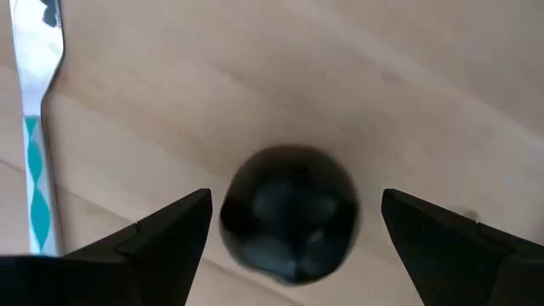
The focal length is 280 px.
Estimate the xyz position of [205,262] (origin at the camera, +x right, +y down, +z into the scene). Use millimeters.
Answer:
(-38, 59, 151)

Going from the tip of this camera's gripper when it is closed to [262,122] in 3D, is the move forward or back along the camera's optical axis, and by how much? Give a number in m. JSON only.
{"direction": "forward", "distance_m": 0.024}

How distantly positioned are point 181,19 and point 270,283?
142 mm

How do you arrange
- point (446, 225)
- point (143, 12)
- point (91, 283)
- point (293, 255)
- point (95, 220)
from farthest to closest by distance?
point (95, 220) > point (143, 12) > point (293, 255) > point (446, 225) > point (91, 283)

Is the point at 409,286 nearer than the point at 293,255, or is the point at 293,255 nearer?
the point at 293,255

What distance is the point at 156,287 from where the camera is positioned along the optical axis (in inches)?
2.67

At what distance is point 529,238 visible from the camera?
0.467 ft

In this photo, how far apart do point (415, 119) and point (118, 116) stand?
5.67 inches

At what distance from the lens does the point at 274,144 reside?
0.14m

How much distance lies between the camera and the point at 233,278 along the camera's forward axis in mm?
152

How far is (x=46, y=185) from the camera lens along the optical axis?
13.6 cm

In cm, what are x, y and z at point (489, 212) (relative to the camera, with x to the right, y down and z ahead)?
(11.1, 3.0, 14.0)

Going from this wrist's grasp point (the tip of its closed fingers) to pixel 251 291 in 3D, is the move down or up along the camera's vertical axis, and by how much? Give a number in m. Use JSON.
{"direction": "down", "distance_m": 0.057}

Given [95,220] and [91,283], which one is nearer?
[91,283]

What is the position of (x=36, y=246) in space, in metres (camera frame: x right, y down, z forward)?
(-0.122, 0.046, 0.139)

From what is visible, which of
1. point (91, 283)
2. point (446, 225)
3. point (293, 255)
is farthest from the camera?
point (293, 255)

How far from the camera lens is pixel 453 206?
0.459 feet

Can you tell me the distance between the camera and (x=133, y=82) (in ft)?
0.43

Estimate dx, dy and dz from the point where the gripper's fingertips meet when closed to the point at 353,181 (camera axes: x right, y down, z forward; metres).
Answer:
(0.030, -0.006, 0.029)

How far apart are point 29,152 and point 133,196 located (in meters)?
0.05

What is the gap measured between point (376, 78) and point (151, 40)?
0.348 feet

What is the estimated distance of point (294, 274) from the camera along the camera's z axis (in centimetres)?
9.6

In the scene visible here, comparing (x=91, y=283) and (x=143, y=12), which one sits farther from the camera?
(x=143, y=12)

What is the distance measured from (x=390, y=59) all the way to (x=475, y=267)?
0.09 m

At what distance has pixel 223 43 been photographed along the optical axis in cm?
12.6

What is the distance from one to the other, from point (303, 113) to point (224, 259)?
0.09 m

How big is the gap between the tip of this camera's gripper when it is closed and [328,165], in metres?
0.03
